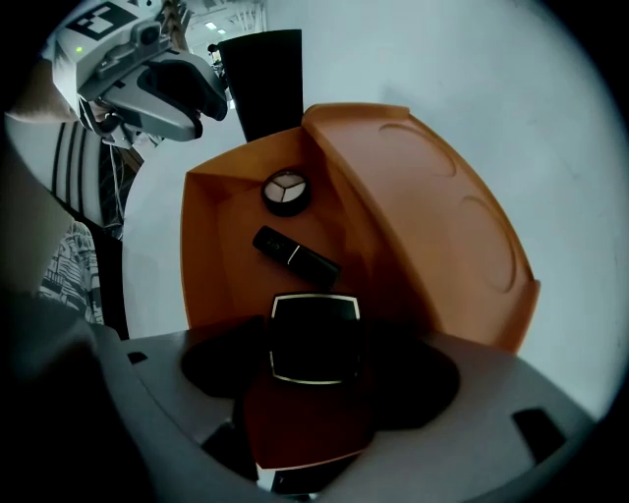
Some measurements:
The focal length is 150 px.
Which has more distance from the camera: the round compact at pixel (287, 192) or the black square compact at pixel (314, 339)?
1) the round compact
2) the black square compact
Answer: 1
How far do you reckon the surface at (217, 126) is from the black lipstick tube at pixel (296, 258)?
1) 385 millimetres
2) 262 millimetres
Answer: 1
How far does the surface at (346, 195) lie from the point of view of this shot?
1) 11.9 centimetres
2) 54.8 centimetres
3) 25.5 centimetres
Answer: 1
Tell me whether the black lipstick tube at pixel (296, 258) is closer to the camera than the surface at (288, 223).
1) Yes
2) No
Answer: 1
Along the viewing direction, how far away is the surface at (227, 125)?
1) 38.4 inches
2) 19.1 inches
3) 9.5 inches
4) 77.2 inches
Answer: 3
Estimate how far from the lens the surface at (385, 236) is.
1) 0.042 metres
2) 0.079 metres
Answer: 2
